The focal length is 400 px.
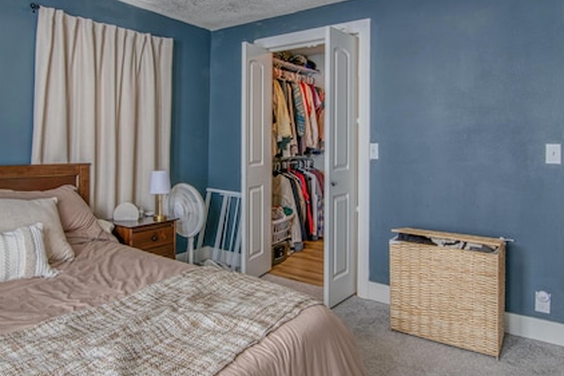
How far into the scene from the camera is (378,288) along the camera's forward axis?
3.37 m

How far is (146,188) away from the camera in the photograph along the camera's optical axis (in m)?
3.48

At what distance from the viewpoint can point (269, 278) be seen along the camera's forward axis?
12.6ft

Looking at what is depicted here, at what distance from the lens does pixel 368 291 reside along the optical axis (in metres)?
3.41

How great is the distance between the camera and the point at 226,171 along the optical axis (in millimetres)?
4126

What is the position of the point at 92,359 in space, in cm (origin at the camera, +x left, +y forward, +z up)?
(54, 115, -48)

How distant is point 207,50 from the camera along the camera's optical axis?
4121 millimetres

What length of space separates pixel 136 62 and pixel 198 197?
1281 mm

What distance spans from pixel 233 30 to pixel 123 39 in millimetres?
1222

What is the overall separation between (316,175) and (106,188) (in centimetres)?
263

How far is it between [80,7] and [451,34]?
9.11 feet

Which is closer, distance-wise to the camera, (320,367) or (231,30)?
(320,367)

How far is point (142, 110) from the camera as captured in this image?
11.1 feet

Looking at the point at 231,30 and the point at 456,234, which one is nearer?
the point at 456,234

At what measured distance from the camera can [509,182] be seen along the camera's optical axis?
280 cm

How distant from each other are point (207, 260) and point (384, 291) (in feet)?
5.70

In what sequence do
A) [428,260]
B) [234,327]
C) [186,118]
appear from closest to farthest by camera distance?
[234,327] → [428,260] → [186,118]

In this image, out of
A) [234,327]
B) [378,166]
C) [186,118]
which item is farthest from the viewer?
[186,118]

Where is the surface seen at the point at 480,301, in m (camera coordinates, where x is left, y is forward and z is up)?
(-1.18, 2.57, -0.67)

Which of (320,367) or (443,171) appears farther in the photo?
(443,171)

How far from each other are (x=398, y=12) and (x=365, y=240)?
1.82 m

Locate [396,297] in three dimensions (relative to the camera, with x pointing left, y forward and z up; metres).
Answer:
(-0.76, 2.84, -0.72)

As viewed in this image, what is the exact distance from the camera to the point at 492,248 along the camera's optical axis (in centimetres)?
267
